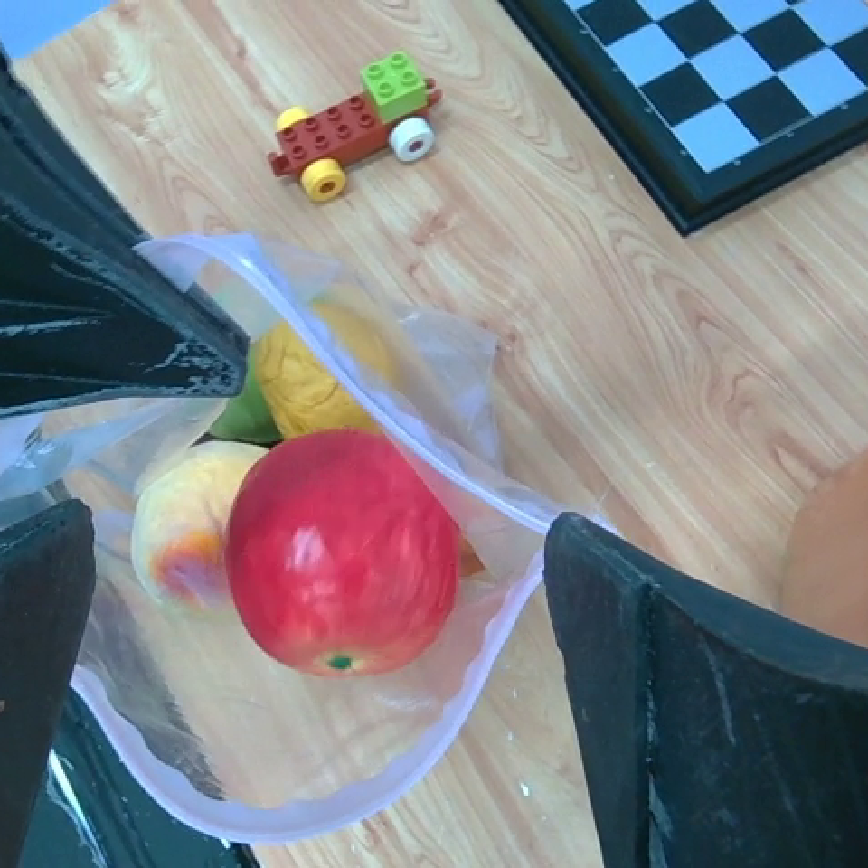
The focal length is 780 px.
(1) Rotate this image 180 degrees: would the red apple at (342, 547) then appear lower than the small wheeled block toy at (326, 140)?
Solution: No
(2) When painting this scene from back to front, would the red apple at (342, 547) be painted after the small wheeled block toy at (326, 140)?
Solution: Yes
